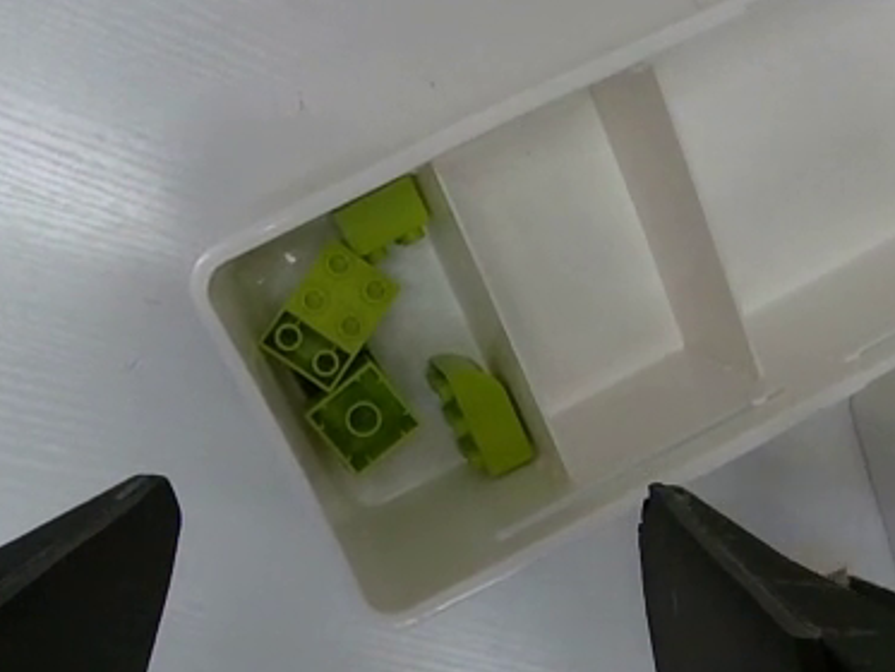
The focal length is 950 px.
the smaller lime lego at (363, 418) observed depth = 35.7 cm
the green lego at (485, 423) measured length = 5.1 cm
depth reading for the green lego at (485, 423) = 37.1 cm
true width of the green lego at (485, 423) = 2.7 cm
